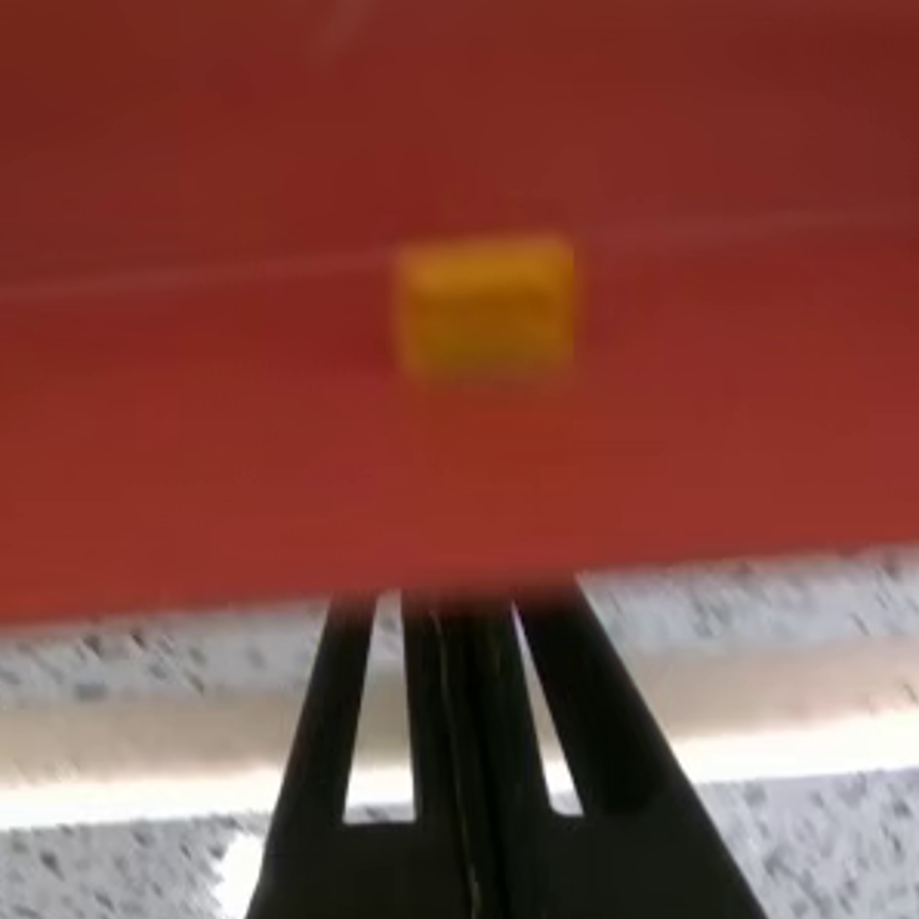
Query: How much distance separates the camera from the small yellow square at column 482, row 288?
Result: Roughly 8.0 centimeters.
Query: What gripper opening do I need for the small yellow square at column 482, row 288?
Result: Roughly 1.4 centimeters.
